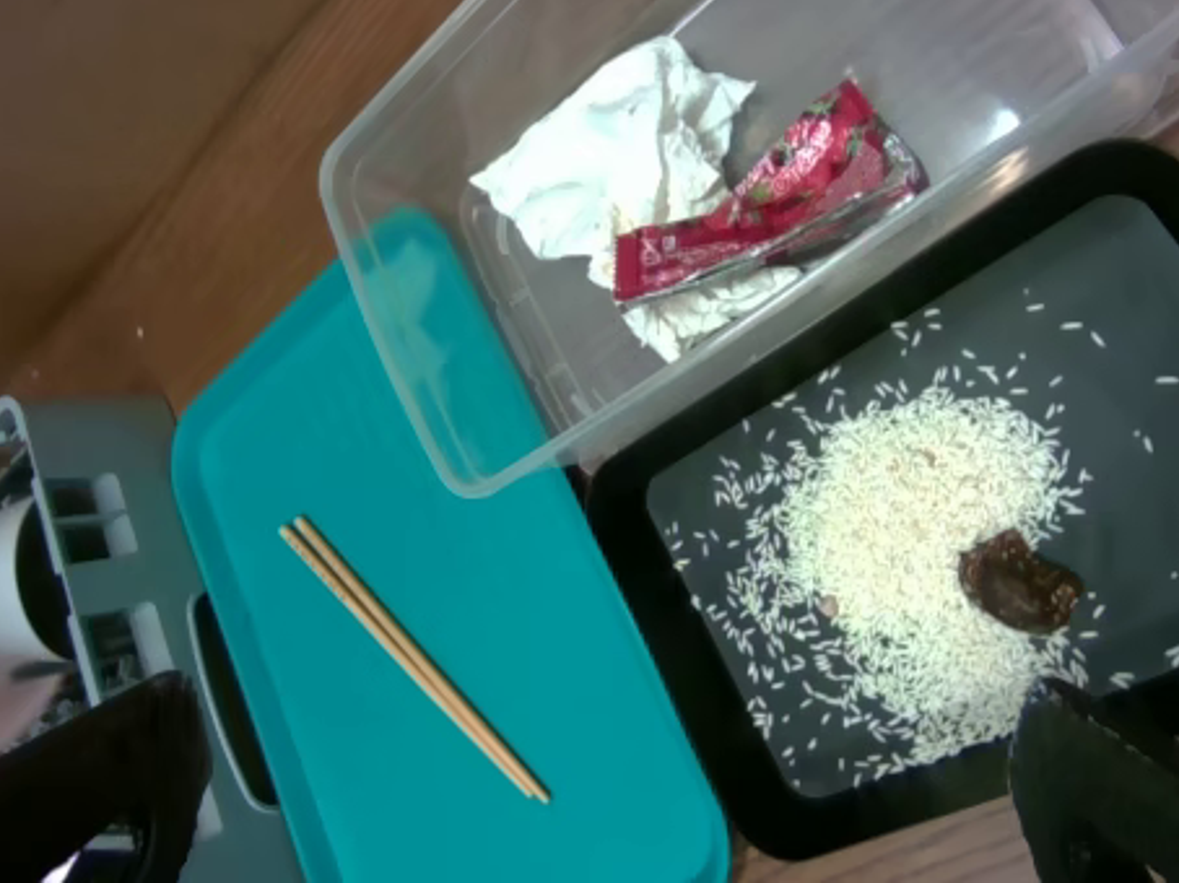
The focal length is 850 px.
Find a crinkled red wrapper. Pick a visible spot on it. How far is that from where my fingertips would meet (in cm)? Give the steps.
Where the fingertips would meet: at (603, 721), depth ≈ 9.5 cm
Crinkled red wrapper: at (840, 164), depth ≈ 35.1 cm
Forward = object depth − fingertip depth = 35.1 − 9.5 = 25.6 cm
Right of the fingertips ≈ 9.8 cm
Down from the fingertips ≈ -13.8 cm
Total distance = √(forward² + right² + down²) = √(25.6² + 9.8² + (-13.8)²) = 30.7 cm
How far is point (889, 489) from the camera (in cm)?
35.6
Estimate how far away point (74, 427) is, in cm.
57.1
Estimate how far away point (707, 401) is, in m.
0.394
